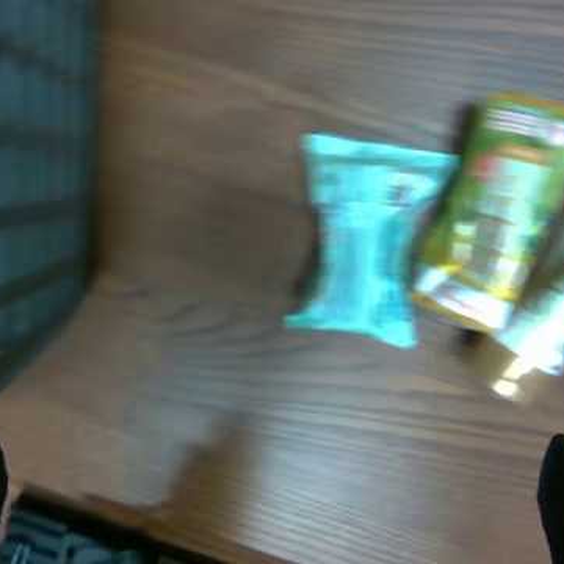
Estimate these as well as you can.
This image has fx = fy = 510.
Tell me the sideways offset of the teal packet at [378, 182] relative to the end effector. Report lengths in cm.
right: 7.1

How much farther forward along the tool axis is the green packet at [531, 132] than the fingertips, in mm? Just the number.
213

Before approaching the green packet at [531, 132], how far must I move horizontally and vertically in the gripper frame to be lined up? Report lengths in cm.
right: 14.6; up: 2.5

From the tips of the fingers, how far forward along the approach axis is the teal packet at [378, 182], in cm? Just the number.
23.8

